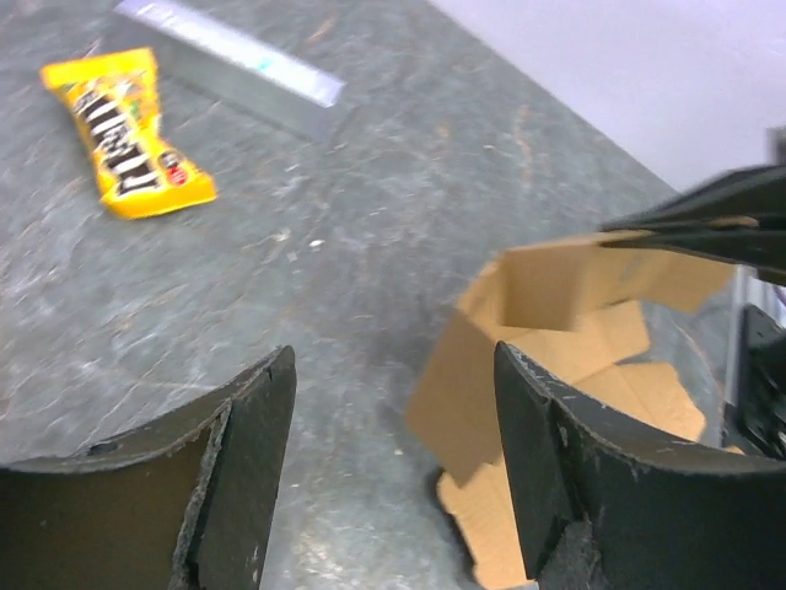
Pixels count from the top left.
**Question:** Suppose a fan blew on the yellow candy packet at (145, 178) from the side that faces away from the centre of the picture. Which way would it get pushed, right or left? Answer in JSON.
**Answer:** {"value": "right"}

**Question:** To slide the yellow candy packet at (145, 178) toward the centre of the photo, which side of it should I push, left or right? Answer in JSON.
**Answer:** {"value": "left"}

